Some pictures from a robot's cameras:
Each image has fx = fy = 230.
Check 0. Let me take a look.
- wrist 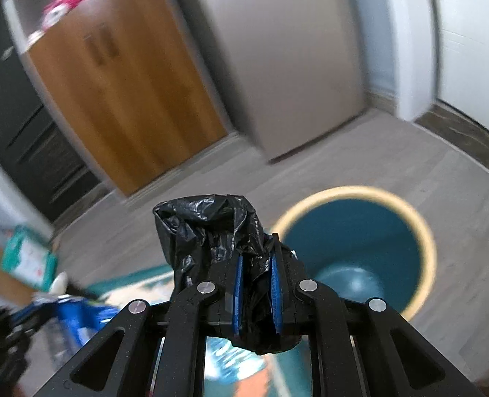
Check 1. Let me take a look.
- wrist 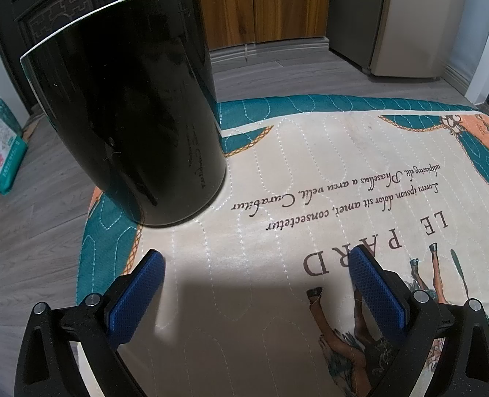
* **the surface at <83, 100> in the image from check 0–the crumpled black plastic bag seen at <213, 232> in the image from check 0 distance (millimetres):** 879
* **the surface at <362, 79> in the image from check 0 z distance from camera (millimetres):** 777
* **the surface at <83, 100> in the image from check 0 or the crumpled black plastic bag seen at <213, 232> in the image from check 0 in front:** crumpled black plastic bag seen at <213, 232> in the image from check 0
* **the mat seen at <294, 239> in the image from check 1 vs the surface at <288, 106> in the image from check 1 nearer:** mat seen at <294, 239> in the image from check 1
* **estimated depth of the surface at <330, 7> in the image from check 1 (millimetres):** 594
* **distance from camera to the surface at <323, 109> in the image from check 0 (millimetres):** 797
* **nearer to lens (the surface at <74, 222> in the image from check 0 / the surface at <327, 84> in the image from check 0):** surface at <327, 84> in the image from check 0
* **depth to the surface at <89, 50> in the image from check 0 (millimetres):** 535
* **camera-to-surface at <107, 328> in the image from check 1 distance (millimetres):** 60
